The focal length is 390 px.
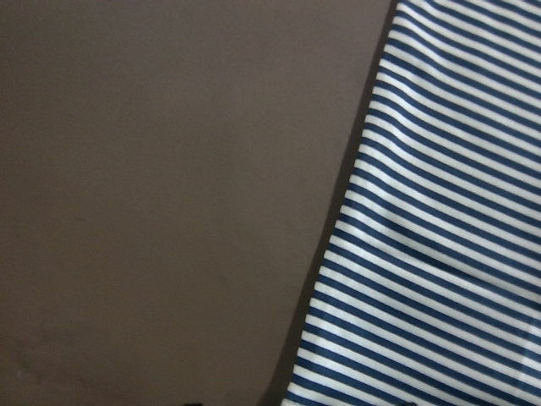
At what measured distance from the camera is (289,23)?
169mm

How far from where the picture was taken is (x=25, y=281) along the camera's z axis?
6.44 inches

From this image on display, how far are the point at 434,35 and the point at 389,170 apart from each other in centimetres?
6.3

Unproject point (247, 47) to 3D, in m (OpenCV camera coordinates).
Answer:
(-0.010, -0.068, 0.169)

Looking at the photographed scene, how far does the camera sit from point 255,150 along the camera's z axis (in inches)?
6.52

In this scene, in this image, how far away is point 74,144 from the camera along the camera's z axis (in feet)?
0.55

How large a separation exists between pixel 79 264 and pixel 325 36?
142 mm

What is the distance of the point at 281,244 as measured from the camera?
0.16m

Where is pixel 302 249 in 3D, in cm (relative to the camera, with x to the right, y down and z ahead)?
(1.3, 1.8, 16.2)

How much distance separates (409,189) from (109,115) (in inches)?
5.15

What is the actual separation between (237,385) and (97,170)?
106mm

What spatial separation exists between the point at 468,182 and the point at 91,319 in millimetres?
167

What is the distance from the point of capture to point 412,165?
0.540 feet

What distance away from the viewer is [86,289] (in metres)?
0.16

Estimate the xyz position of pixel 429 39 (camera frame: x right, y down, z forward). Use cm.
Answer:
(6.9, -7.2, 17.0)

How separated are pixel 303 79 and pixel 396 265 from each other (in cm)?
8.7

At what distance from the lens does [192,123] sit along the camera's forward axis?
167 millimetres

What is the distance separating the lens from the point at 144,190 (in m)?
0.17
